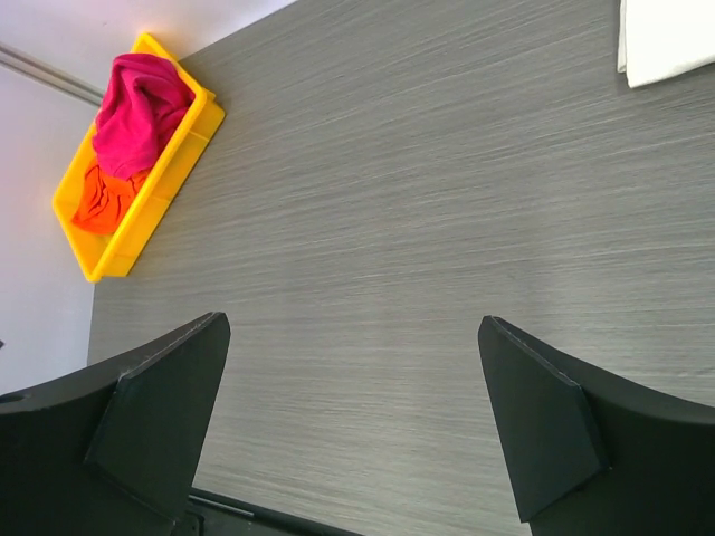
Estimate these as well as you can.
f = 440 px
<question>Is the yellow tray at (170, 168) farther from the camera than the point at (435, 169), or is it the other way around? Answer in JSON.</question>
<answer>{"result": "yellow tray at (170, 168)"}</answer>
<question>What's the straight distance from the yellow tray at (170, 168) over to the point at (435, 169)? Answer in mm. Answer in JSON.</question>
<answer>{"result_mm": 428}</answer>
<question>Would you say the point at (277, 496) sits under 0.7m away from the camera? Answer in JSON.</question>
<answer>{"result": true}</answer>
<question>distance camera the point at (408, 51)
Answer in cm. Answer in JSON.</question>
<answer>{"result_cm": 51.9}</answer>
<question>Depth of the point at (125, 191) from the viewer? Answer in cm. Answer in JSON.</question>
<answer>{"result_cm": 77.1}</answer>
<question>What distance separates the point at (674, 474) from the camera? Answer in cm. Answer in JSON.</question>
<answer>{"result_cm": 5.8}</answer>
